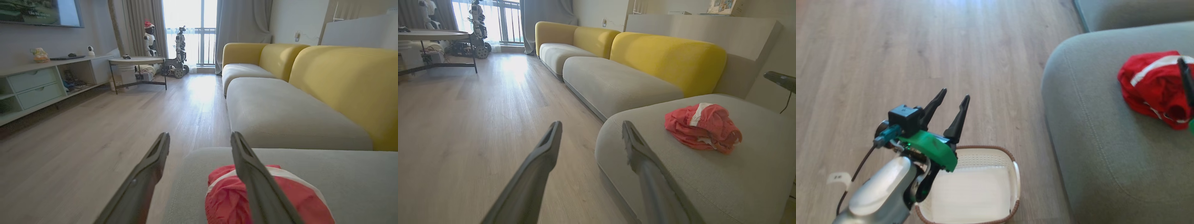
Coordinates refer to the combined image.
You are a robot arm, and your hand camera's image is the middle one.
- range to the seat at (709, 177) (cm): 37
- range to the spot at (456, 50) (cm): 254
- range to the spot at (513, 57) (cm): 298
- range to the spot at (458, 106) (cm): 118
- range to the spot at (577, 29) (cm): 277
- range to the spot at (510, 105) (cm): 129
